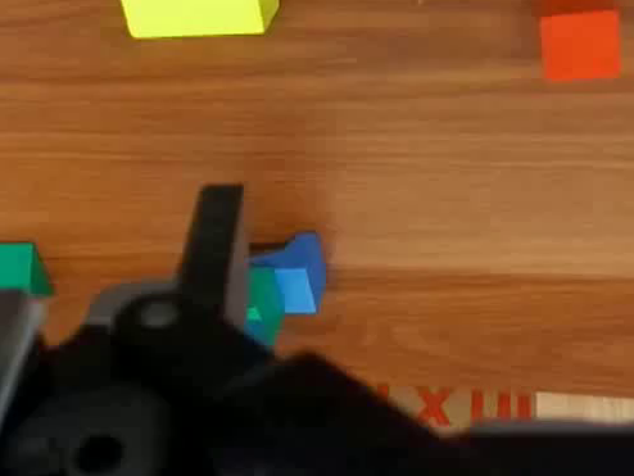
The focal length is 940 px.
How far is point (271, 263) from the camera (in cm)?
46.7
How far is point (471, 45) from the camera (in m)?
0.410
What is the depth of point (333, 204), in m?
0.470
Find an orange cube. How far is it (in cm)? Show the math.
Pixel: (578, 8)
Edge pixels: (541, 34), (619, 28)
Apparent size = √((619 − 541)² + (34 − 28)²) = 78 px
True size ≈ 2.9 cm
Distance from the camera = focal length × true size ÷ apparent size = 940 × 2.9 ÷ 78 = 34.9 cm
